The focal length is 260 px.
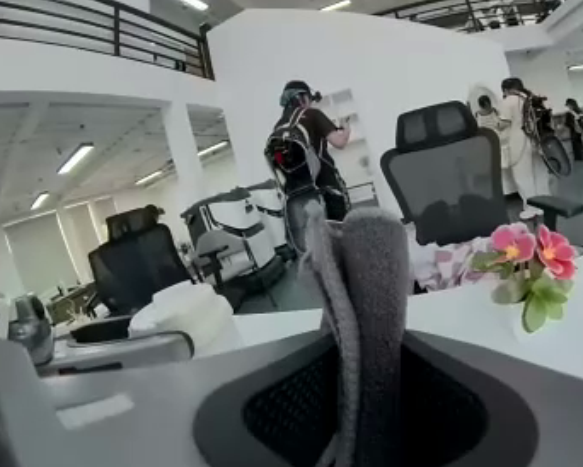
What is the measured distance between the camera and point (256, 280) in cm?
258.9

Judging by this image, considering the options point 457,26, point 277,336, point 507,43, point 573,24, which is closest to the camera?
point 277,336

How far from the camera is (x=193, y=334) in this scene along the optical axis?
0.645 ft

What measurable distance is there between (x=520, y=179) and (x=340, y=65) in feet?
8.30

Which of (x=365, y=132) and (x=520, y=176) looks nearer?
(x=520, y=176)

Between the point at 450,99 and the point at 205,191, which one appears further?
the point at 205,191

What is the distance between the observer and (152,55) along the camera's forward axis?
10.118 ft

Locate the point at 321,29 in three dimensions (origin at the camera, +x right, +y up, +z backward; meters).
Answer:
(0.224, 2.601, -2.757)

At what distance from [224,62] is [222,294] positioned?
3.50 m

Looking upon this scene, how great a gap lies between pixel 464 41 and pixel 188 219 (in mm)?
3818

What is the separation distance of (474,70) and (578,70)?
16.881ft

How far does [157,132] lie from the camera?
426.7cm

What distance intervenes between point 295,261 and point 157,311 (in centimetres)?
309.3

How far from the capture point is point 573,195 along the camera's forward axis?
6.426 feet

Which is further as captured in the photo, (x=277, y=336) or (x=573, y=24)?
(x=573, y=24)

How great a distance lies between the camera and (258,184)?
327.4 cm

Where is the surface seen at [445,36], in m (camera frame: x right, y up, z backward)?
(1.721, 2.430, -2.209)

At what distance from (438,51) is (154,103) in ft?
11.49

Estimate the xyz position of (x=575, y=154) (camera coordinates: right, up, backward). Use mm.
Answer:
(6165, 1704, -3277)

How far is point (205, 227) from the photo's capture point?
8.757 feet

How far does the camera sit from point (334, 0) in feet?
18.47

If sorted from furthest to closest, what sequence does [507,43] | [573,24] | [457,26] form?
[457,26]
[507,43]
[573,24]

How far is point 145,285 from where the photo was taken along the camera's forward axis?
160.1cm
